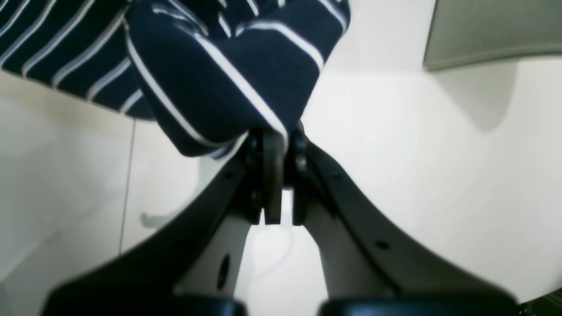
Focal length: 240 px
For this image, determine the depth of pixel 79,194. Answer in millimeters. 238 mm.
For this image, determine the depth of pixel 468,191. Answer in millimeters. 378 mm.
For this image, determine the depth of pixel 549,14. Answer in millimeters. 184 mm.
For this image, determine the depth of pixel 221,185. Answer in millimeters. 81 mm.
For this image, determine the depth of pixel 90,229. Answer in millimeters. 246 mm.
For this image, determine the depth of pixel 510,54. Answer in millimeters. 213 mm.
